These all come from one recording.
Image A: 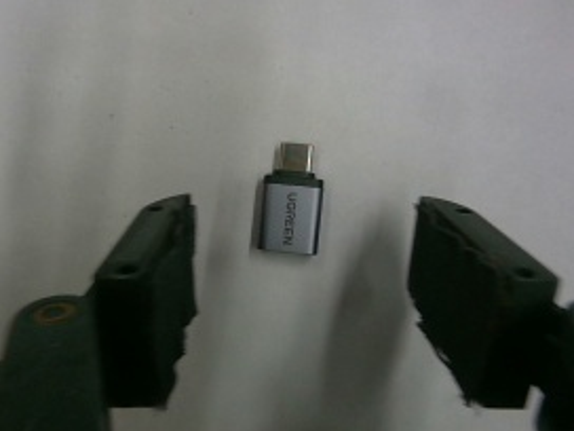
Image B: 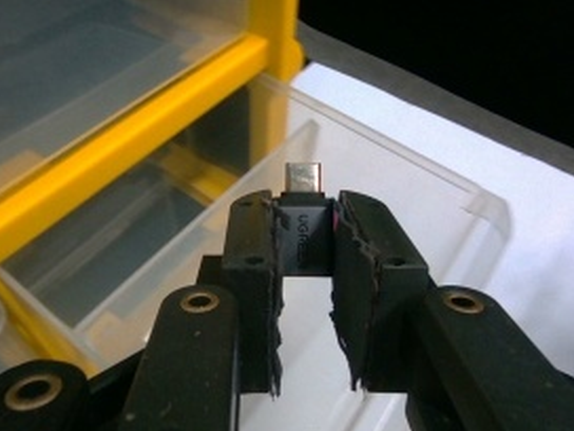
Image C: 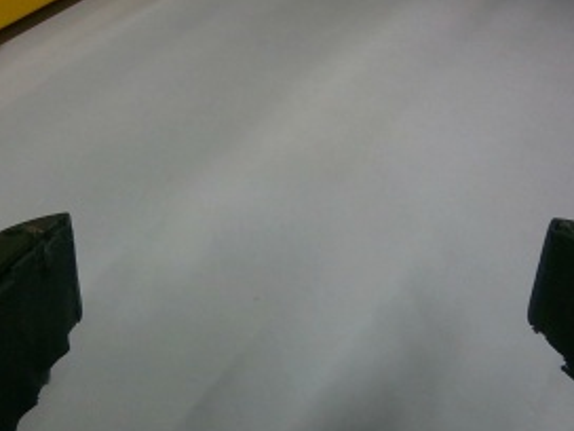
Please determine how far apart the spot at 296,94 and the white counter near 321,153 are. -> Around 37 mm
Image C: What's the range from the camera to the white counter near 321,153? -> Around 187 mm
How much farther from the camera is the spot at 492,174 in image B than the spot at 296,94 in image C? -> 236 mm
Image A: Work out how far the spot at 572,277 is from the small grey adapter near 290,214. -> Around 72 mm
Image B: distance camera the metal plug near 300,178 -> Around 94 mm
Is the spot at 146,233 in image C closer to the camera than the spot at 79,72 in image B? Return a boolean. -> False
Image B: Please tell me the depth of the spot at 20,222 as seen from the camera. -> Around 116 mm
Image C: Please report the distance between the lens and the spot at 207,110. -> Around 198 mm
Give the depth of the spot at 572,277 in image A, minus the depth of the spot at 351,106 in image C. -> -87 mm
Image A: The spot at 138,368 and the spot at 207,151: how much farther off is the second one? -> Around 46 mm
